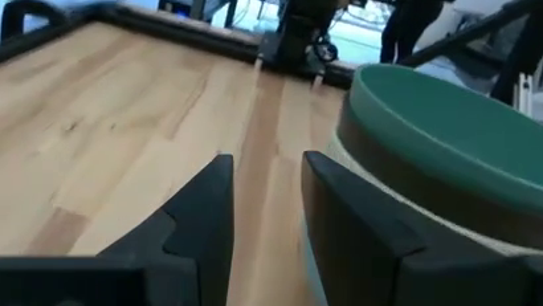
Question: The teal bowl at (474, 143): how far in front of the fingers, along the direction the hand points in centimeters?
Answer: 18.0 centimeters

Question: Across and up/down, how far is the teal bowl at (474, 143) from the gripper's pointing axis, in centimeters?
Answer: Right: 16.7 centimeters, down: 8.0 centimeters

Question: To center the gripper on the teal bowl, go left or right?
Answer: Right

